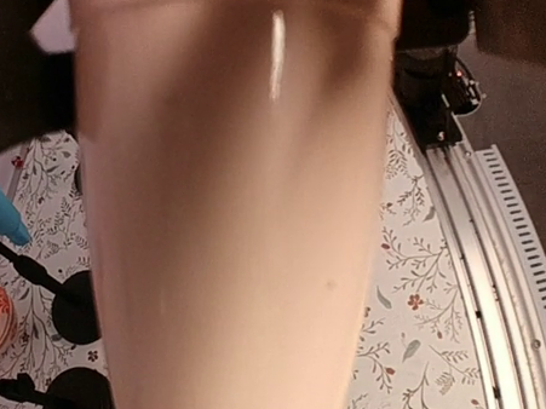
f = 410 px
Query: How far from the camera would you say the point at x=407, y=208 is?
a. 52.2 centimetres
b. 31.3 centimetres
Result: a. 52.2 centimetres
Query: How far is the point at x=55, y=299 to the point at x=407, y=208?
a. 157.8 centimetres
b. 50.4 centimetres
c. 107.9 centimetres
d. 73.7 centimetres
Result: b. 50.4 centimetres
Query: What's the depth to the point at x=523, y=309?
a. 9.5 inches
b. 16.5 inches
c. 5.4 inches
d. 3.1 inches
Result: b. 16.5 inches
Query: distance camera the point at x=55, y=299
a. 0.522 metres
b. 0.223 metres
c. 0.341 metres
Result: a. 0.522 metres
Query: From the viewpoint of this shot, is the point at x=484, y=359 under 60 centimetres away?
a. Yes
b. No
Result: a. Yes
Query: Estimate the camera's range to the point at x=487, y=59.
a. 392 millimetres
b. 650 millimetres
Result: b. 650 millimetres
